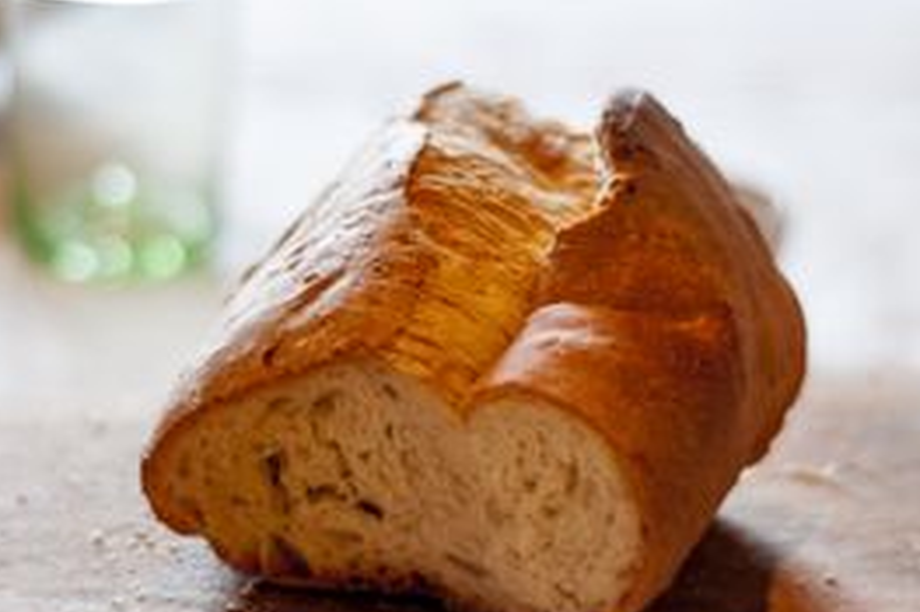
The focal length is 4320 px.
Q: What's the spatial distance between the glass tumbler at column 117, row 85 and the crusty bread at column 487, row 372?
A: 12.4 inches
Q: Which is at less depth: the crusty bread at column 487, row 372 or the glass tumbler at column 117, row 85?
A: the crusty bread
